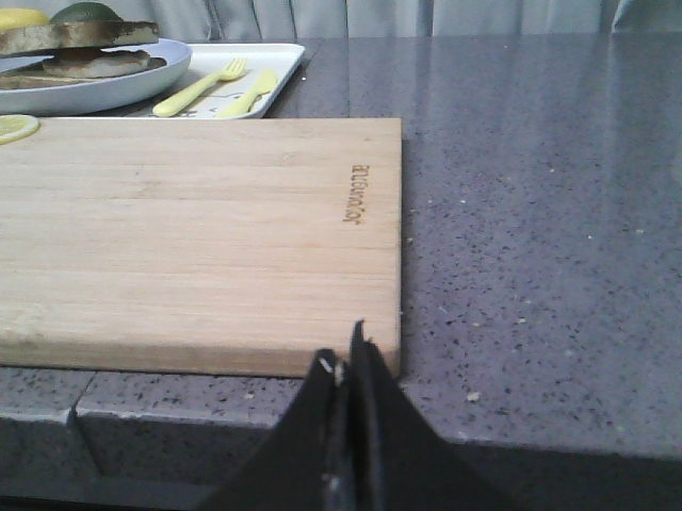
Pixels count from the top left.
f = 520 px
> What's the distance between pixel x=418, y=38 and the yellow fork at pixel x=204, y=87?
32.8 cm.
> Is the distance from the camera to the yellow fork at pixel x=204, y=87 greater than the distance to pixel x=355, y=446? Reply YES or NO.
YES.
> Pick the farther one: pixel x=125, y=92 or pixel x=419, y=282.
Pixel x=125, y=92.
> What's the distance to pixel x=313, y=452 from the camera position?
7.4 cm.
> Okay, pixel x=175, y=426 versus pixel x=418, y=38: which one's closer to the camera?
Pixel x=175, y=426.
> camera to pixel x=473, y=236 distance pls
27.4 cm.
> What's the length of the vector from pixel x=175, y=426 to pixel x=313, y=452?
12.3 cm.
